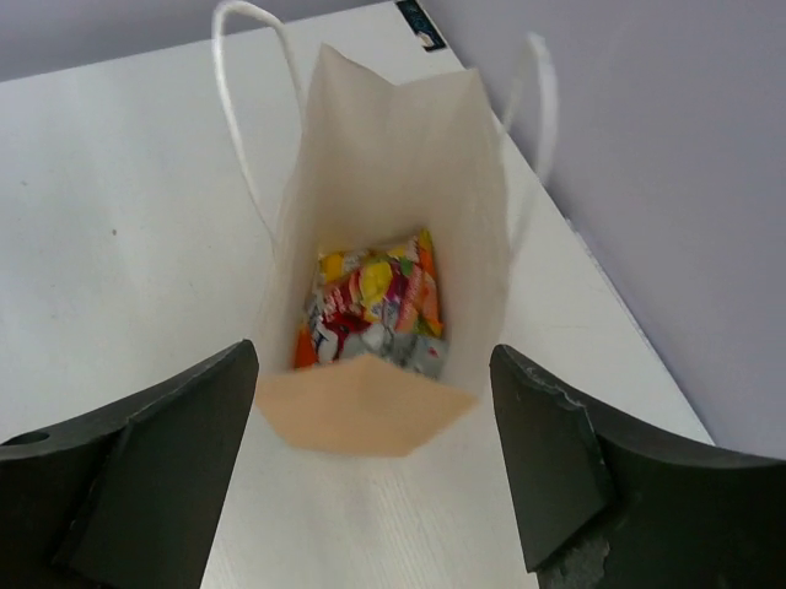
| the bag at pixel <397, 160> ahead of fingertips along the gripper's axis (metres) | 0.22 |
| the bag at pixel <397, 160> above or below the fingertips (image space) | above |
